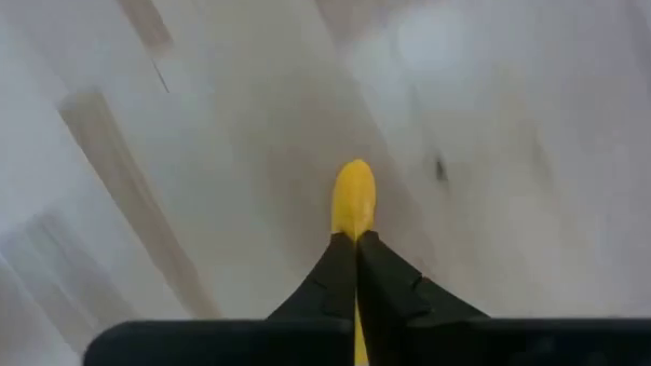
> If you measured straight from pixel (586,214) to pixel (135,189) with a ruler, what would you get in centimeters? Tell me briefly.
It's about 15 cm.
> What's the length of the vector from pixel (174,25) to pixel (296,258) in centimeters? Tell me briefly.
About 8 cm.
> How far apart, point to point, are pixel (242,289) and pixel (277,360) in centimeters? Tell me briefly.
It comes to 9 cm.
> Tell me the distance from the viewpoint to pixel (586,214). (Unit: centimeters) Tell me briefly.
12 cm, roughly.
